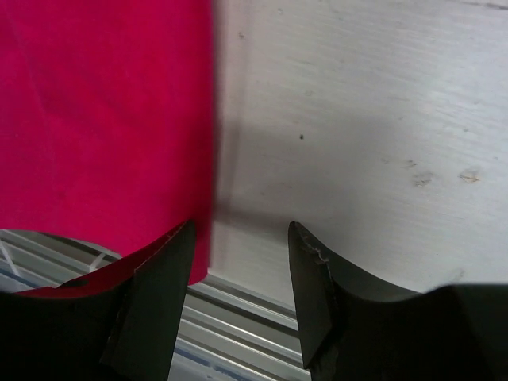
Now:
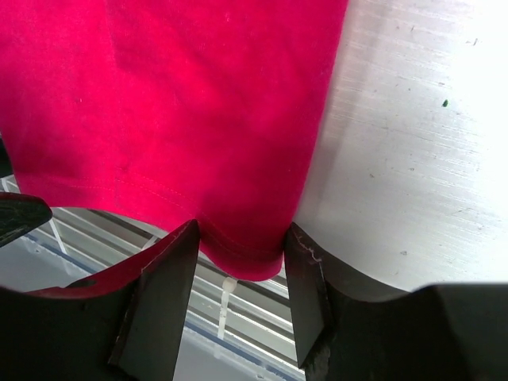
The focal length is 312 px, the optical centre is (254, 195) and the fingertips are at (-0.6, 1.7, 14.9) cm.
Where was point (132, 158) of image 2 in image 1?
[66, 186]
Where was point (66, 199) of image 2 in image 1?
[12, 222]
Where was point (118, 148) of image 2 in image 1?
[53, 177]
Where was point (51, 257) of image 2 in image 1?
[3, 280]
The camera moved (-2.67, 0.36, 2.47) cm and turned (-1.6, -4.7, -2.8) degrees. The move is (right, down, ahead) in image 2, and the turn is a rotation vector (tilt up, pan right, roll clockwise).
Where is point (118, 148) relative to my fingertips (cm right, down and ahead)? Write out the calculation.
Match in image 1: (53, 177)
Lens distortion: small, but there's too little parallax to triangulate reliably
Estimated depth ≈ 16.0 cm
Right of the camera = (x - centre x) × depth / focal length = (118 - 254) × 16.0 / 312 = -7.0 cm
Down from the camera = (y - centre y) × depth / focal length = (148 - 195) × 16.0 / 312 = -2.4 cm
From the fingertips = (right, down, depth) - fingertips = (-7.0, -2.4, 16.0) - (-0.6, 1.7, 14.9) = (-6.4, -4.1, 1.1) cm
Would closing now pinch that exact spot? no
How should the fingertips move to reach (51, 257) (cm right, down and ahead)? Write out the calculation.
Match in image 1: (3, 280)
Lens distortion: small
Corrected for the turn = (3, 280) rotated by (1.6, 4.7, 2.8) degrees = (41, 255)
Disparity in x = 41 - 51 = -10 px
Pixels from centre = 41 - 254 = -213 px
Depth = (focal length × move right - pixels from centre × move ahead) / disparity = (312 × (-2.67) - (-213) × 2.47) / (-10) = (-833.04 - (-526.11)) / (-10) = -306.93 / (-10) = 30.7 cm
Right of the camera ≈ -20.3 cm
Down from the camera ≈ 6.2 cm
From the fingertips = (right, down, depth) - fingertips = (-20.3, 6.2, 30.7) - (-0.6, 1.7, 14.9) = (-19.7, 4.5, 15.8) cm
Would closing now pinch that exact spot? no
